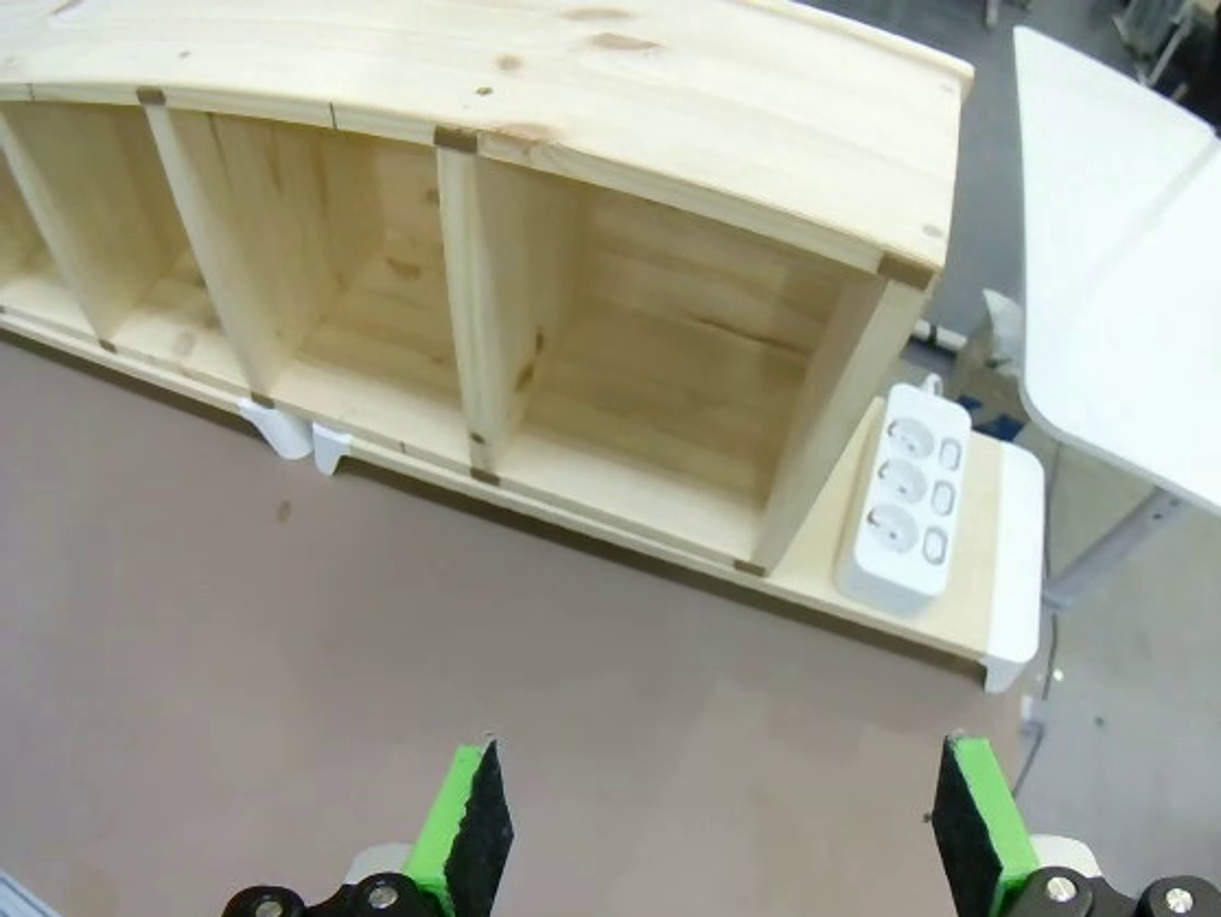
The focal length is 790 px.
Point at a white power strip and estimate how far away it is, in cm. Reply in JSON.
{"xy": [904, 500], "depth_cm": 54.2}
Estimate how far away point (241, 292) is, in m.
0.437
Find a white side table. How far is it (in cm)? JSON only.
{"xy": [1182, 285], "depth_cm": 96.7}
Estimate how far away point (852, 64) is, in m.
0.354
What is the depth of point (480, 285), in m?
0.371
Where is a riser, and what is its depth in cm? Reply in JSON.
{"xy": [1012, 633], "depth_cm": 54.9}
